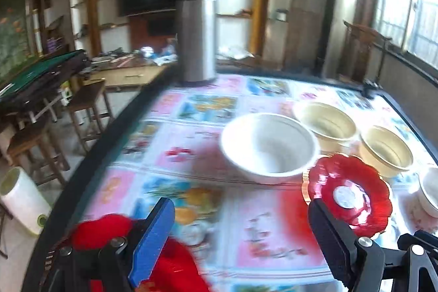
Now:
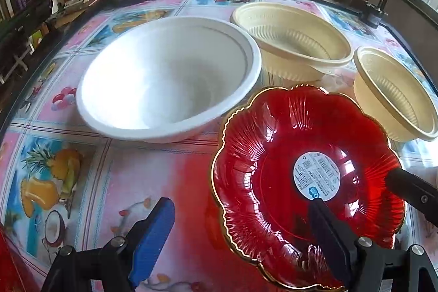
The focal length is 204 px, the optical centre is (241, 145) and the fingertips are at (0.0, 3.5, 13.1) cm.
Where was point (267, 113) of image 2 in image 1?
[321, 169]
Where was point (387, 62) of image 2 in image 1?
[381, 131]
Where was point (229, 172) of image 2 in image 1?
[311, 195]
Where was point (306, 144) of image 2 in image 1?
[339, 183]
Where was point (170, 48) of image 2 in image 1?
[261, 133]
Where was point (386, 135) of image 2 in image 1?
[380, 175]
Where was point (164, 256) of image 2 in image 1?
[279, 239]
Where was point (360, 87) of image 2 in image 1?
[363, 151]
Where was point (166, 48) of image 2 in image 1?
[259, 133]
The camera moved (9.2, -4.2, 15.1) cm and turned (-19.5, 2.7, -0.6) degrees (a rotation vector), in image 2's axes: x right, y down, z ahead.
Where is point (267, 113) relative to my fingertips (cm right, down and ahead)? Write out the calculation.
In image 1: (321, 169)
Lens distortion: too large to triangulate
Depth ~ 15.5 cm
Right of the camera = (x - centre x) * depth / focal length = (267 - 241) * 15.5 / 204 = 2.0 cm
Down from the camera = (y - centre y) * depth / focal length = (113 - 145) * 15.5 / 204 = -2.4 cm
Offset = (right, down, depth) - fingertips = (2.0, -2.4, 15.5) - (0.0, 3.5, 13.1) = (2.0, -5.9, 2.4) cm
Would closing now pinch that exact spot? no
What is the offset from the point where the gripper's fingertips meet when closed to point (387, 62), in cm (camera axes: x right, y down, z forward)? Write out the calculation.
In image 1: (381, 131)
Lens distortion: too large to triangulate
Depth ~ 21.2 cm
Right of the camera ~ 20.4 cm
Down from the camera ~ -11.7 cm
Offset = (right, down, depth) - fingertips = (20.4, -11.7, 21.2) - (0.0, 3.5, 13.1) = (20.4, -15.2, 8.1) cm
Would closing now pinch that exact spot? no
